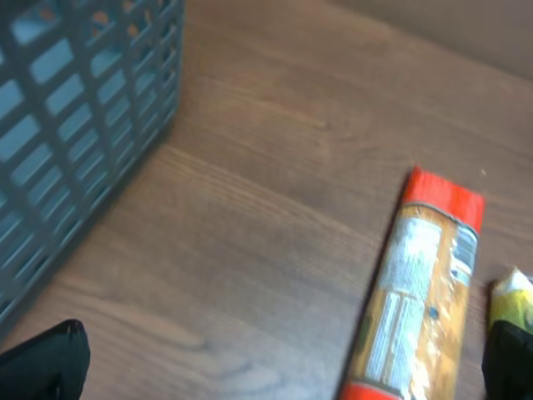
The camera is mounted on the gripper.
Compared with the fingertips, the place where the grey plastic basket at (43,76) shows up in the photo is higher.
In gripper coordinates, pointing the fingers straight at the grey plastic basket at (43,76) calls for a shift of 11.6 cm left and 5.0 cm up.
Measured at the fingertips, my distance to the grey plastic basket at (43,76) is 17.7 cm.
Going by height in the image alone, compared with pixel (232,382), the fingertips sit higher.
